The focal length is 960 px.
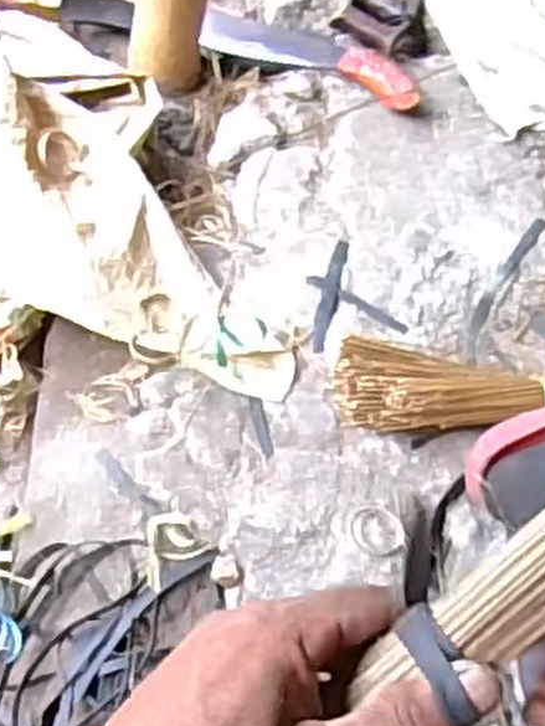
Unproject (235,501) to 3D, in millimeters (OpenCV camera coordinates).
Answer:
(-34, 126, 859)

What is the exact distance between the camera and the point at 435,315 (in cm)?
99.7

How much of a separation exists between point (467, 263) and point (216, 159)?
306mm

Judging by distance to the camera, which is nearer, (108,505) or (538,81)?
(108,505)

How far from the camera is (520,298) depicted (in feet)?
3.40

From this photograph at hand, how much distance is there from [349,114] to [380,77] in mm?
58

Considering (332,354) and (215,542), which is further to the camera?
(332,354)

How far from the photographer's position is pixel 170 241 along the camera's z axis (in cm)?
94.8

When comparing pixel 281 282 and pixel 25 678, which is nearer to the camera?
pixel 25 678

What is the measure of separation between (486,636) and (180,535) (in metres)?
0.55

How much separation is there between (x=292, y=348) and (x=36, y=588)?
33.3 cm

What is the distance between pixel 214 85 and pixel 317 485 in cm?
52.7

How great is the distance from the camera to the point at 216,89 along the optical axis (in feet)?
3.76

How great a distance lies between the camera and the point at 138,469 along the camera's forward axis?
0.87 metres

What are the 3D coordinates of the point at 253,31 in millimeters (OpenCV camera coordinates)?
(-23, -406, 1196)

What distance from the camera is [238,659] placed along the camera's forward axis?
0.964 feet

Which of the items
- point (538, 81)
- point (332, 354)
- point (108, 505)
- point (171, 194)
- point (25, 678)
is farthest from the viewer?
point (538, 81)

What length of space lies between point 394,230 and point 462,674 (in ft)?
2.55

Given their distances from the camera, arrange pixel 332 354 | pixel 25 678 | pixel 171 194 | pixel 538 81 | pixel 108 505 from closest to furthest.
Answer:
1. pixel 25 678
2. pixel 108 505
3. pixel 332 354
4. pixel 171 194
5. pixel 538 81

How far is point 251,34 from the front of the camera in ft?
3.92

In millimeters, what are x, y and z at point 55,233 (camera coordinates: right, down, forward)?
(-207, -122, 914)

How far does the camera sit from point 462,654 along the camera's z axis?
30.9 cm

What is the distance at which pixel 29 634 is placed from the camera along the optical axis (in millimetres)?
797
